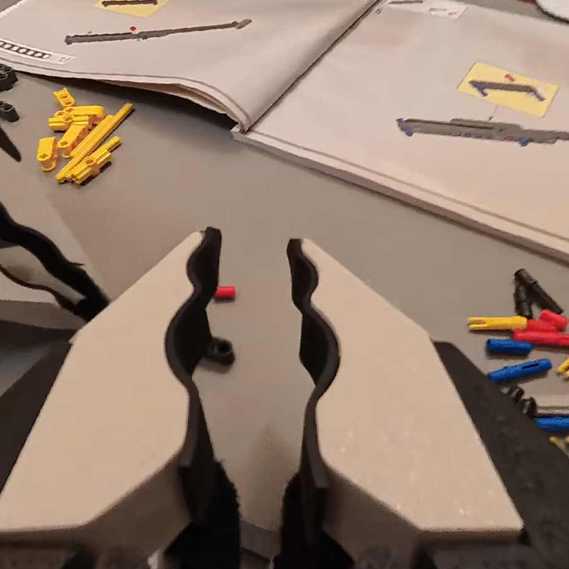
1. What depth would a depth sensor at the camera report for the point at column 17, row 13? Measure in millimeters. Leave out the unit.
383
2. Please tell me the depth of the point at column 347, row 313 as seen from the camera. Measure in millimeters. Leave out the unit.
103
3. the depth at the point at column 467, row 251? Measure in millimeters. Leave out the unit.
229
